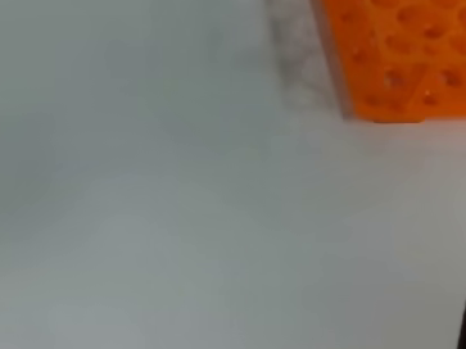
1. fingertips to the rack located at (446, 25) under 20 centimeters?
No.
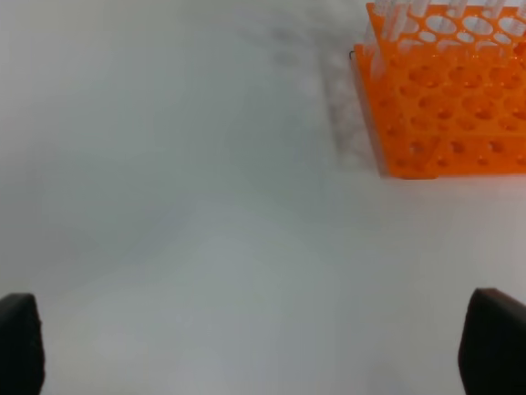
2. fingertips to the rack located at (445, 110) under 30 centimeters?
No.
